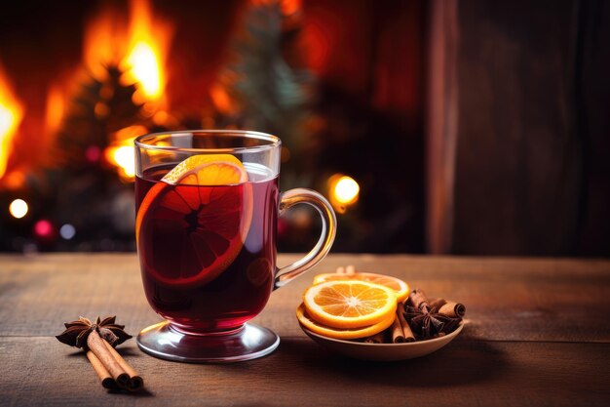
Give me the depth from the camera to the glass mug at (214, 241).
It's 69.9 centimetres away.
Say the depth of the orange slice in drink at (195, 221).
Maybe 69.6 centimetres.
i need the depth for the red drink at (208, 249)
It's about 70.0 centimetres away.
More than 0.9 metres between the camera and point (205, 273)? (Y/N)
N
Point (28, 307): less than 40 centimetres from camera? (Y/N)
N
